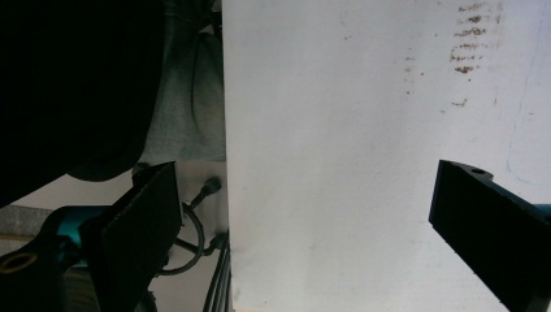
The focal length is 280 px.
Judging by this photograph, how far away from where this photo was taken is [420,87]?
0.920ft

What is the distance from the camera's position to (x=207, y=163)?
1035 mm

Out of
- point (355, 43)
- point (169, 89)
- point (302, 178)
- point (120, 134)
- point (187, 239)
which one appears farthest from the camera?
point (187, 239)

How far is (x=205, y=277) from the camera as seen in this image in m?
1.147

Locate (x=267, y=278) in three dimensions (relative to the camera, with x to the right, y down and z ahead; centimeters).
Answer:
(-1.0, 15.5, 35.5)

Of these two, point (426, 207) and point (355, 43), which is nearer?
point (355, 43)

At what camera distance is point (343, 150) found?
302 mm

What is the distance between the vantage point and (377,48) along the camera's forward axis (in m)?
0.273

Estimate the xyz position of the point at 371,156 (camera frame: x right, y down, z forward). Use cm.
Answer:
(10.3, 0.1, 30.2)

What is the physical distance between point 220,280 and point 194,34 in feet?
1.060

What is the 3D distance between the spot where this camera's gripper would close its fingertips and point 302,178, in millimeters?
204

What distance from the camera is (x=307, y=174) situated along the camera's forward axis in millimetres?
312

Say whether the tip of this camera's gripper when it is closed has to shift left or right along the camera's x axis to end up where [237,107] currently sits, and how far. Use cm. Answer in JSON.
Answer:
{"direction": "left", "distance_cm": 4.8}

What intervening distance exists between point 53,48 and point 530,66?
432 millimetres

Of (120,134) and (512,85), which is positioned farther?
(120,134)

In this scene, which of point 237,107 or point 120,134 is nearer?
point 237,107

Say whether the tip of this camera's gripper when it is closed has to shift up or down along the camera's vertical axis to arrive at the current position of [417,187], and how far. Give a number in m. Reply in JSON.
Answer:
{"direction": "down", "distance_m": 0.029}

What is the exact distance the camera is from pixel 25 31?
0.690ft

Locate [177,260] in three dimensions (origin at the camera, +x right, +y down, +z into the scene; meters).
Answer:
(-0.396, 0.426, 1.144)

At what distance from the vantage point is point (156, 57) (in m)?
0.348

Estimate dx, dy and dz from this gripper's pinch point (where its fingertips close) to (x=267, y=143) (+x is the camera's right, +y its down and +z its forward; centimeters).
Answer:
(-1.7, -2.0, 19.3)

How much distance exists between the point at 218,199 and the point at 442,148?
86.7cm

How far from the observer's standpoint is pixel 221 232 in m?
1.088

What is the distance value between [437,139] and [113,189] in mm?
1145

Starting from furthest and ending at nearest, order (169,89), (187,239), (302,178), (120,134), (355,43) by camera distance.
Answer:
(187,239) → (169,89) → (120,134) → (302,178) → (355,43)

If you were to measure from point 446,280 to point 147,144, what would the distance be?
42.4 centimetres

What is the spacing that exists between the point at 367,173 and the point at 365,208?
42 mm
